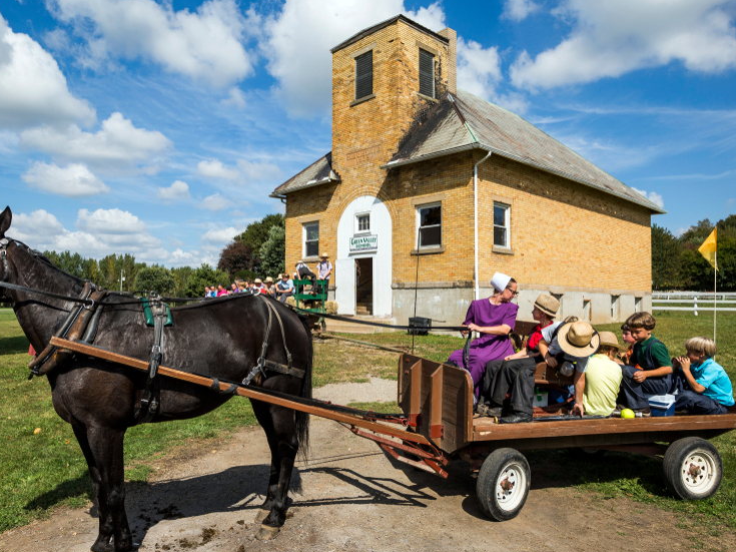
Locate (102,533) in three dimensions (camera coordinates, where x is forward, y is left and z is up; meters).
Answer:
(3.60, 2.05, -1.99)

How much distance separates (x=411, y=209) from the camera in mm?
18033

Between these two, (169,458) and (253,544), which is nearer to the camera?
(253,544)

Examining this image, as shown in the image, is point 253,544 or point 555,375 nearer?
point 253,544

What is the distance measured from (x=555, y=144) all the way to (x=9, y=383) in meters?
24.5

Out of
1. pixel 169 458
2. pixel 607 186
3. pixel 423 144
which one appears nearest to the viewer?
pixel 169 458

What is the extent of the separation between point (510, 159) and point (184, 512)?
16.3 m

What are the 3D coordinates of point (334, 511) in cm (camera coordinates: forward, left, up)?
(461, 32, -221)

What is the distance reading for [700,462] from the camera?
204 inches

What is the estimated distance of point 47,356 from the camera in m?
3.34

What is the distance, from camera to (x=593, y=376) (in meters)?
5.24

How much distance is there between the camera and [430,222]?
17967 mm

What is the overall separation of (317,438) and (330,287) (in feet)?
44.4

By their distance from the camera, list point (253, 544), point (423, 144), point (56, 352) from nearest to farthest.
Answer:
point (56, 352)
point (253, 544)
point (423, 144)

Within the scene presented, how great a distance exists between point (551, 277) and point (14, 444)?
59.6 ft

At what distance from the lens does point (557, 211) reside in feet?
66.5

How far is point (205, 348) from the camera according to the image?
3978 millimetres

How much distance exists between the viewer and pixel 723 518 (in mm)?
4701

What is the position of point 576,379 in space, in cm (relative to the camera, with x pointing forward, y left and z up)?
(526, -210, -105)

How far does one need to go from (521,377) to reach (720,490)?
2.37 metres

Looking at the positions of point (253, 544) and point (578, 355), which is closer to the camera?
point (253, 544)

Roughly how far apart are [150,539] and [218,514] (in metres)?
0.68

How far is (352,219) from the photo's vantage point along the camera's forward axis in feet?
64.4
